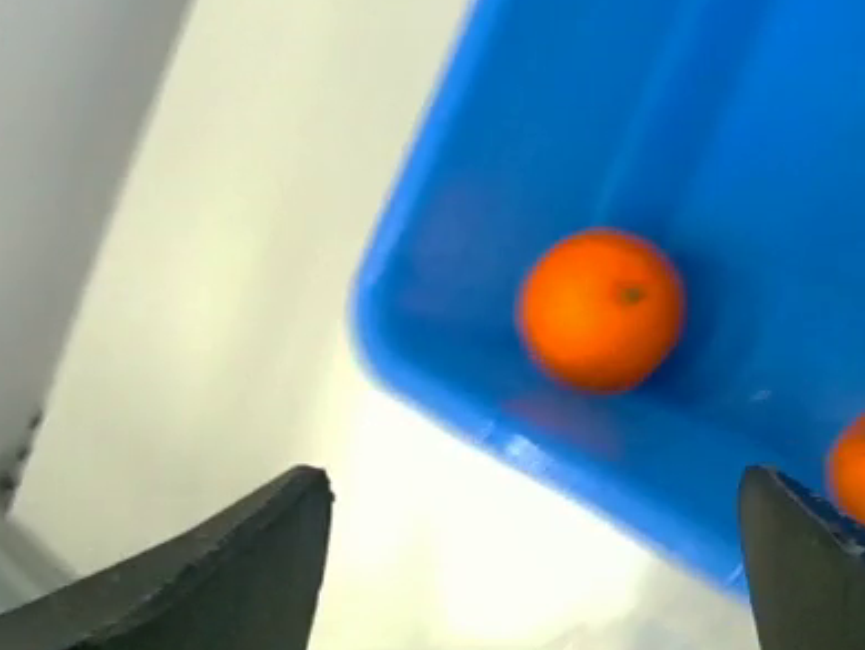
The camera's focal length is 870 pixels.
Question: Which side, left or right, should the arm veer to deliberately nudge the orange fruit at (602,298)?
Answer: right

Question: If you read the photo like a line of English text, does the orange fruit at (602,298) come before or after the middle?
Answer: after

